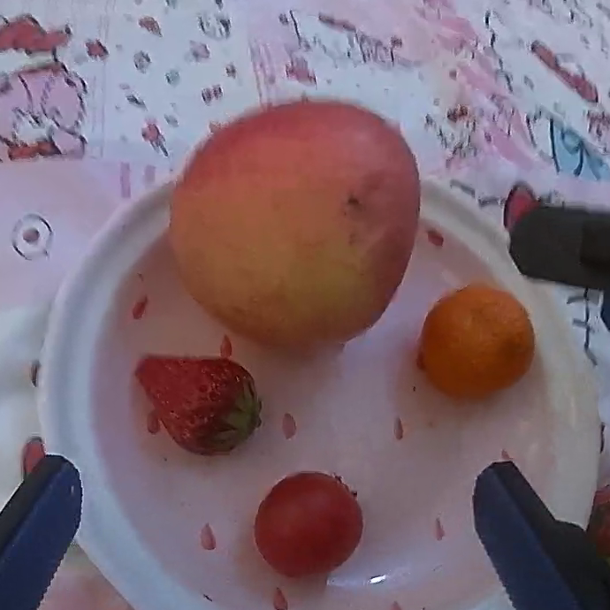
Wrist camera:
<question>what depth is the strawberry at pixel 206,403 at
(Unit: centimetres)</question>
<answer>Around 15.5 centimetres</answer>
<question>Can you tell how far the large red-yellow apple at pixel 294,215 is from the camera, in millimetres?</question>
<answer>Around 139 millimetres</answer>
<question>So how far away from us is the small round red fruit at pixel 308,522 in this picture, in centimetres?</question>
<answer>Around 15.0 centimetres</answer>
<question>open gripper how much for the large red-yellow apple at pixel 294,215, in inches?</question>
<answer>Around 2.8 inches</answer>
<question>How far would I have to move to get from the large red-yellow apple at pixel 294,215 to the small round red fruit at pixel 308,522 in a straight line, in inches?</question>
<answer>Around 3.4 inches</answer>
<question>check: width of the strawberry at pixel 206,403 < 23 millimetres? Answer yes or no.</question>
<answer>No</answer>
